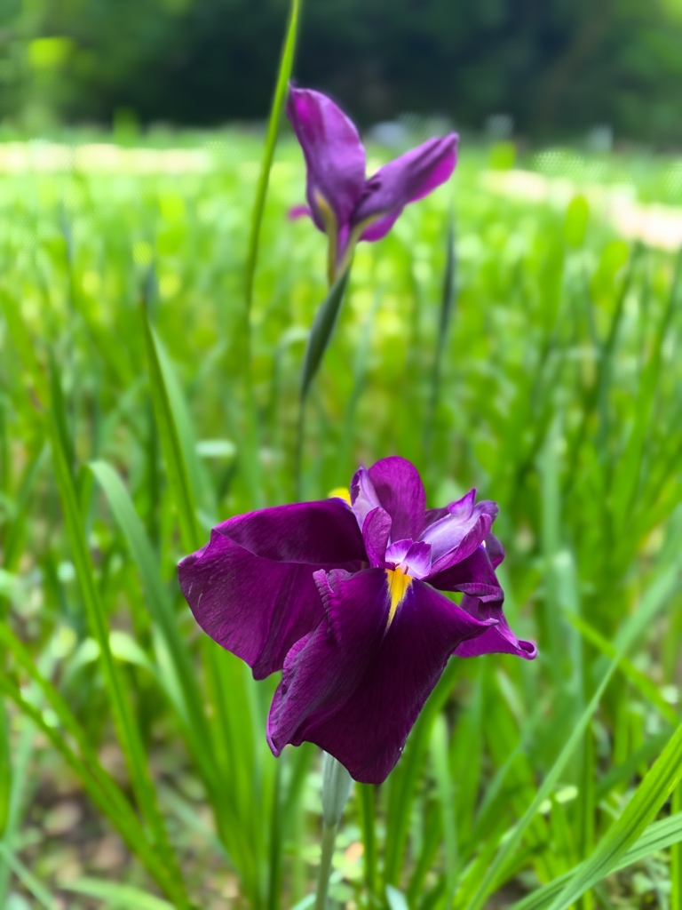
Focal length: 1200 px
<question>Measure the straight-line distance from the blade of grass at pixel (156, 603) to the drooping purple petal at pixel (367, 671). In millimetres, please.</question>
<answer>186</answer>
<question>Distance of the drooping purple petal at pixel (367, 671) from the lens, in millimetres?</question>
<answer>364</answer>
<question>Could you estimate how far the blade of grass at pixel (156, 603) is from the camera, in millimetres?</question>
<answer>527</answer>
